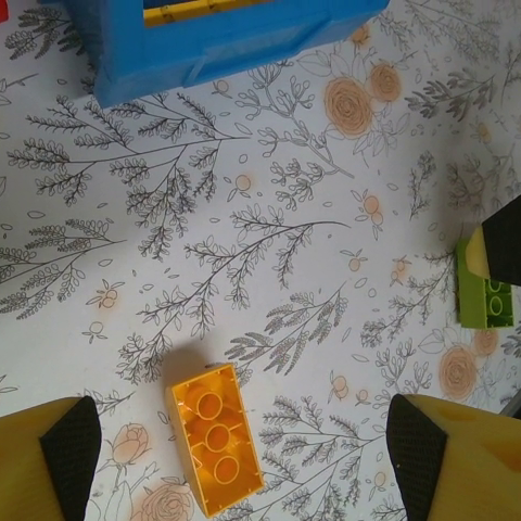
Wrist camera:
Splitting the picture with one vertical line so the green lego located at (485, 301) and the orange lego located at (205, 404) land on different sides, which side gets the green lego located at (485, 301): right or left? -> right
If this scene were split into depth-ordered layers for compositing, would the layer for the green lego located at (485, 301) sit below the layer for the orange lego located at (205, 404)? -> yes
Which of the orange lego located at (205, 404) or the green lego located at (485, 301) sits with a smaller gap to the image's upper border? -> the green lego
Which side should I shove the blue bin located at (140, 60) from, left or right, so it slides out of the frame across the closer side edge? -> right
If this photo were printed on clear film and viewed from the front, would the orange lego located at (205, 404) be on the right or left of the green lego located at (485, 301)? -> left
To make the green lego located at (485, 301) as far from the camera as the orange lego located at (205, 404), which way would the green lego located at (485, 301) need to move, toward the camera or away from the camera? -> toward the camera
